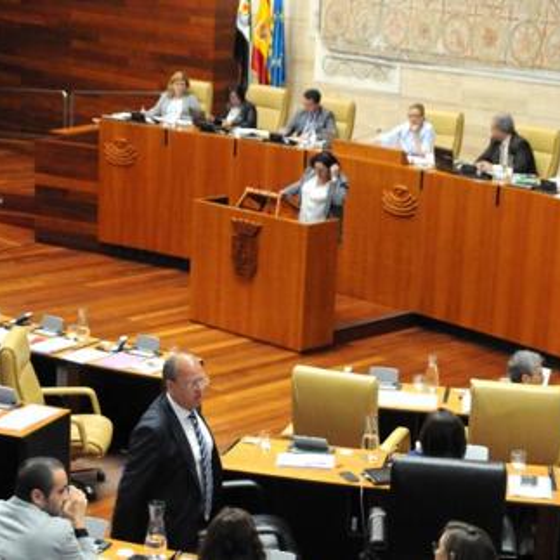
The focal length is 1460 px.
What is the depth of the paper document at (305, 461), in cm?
668.8
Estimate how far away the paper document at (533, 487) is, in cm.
639.8
